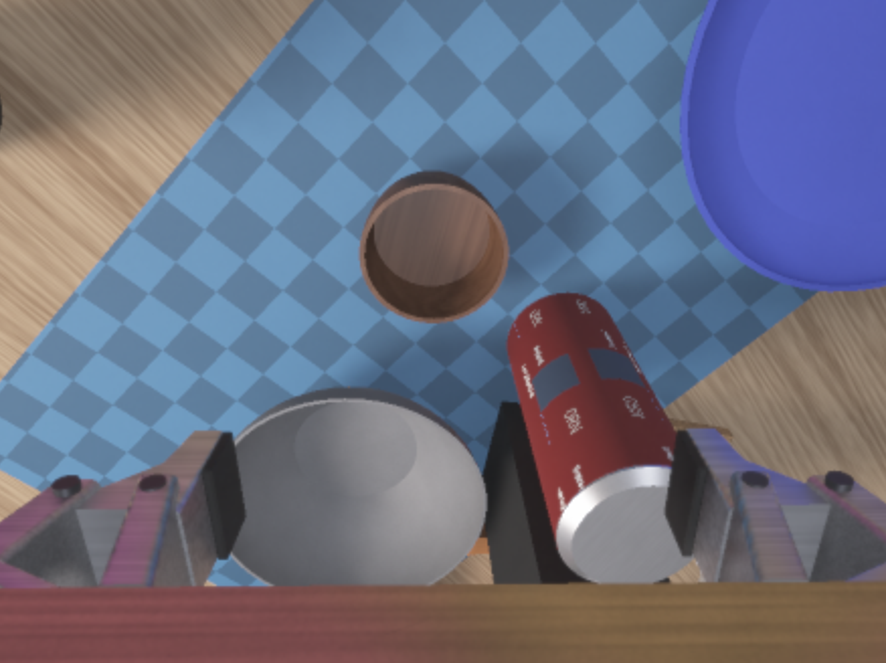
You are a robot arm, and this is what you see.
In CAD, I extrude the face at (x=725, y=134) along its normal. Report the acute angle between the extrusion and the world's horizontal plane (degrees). 75
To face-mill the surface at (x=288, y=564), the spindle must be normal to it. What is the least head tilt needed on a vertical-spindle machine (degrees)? 67
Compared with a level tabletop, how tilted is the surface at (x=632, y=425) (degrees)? 90
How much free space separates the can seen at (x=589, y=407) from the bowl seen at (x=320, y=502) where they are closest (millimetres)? 29
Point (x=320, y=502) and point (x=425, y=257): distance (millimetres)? 147
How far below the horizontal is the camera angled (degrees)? 61
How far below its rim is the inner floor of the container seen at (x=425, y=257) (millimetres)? 27
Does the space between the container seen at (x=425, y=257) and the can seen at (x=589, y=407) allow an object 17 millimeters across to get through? yes
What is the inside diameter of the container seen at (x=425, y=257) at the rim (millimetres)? 56
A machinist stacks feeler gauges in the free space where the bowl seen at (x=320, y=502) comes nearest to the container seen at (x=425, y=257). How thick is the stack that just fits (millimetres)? 34
